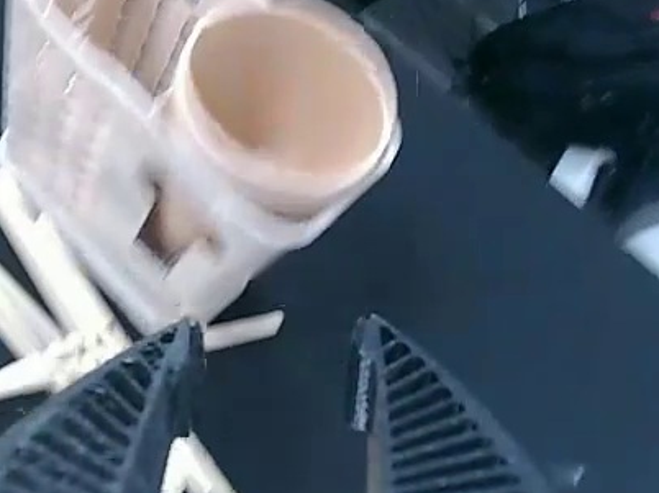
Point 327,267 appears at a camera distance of 42 cm.
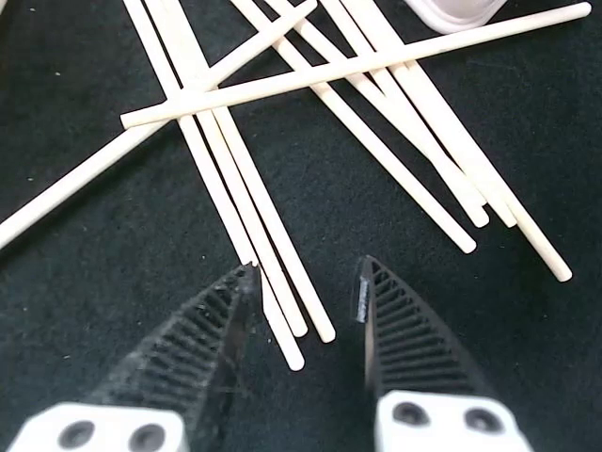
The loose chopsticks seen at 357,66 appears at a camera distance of 16 cm.
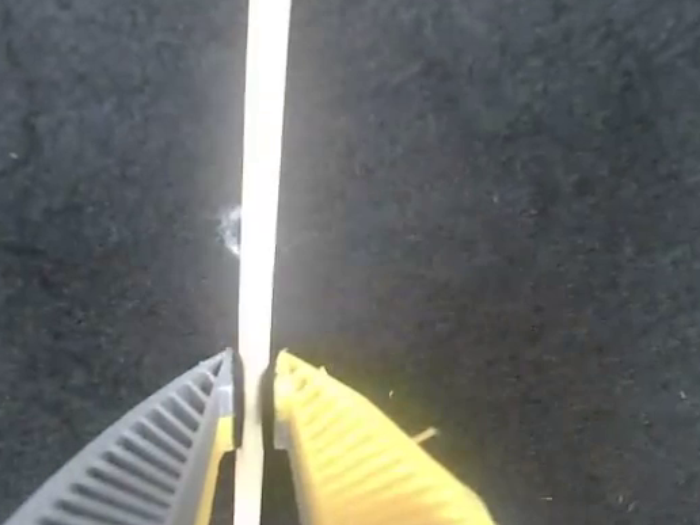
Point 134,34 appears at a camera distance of 9 cm.
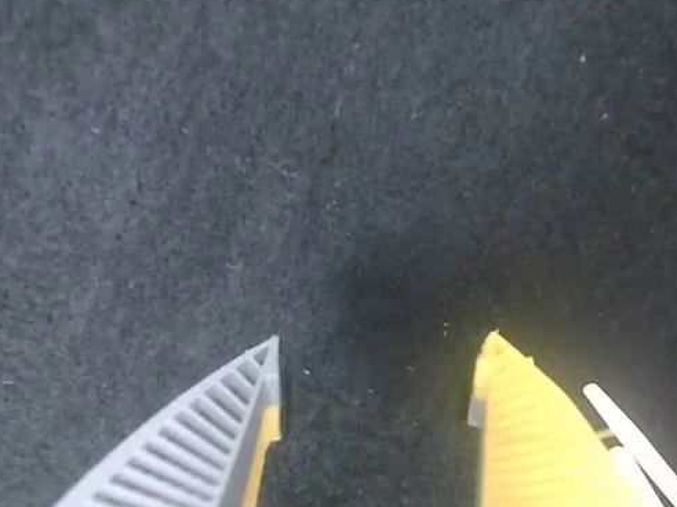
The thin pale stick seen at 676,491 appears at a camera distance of 16 cm.
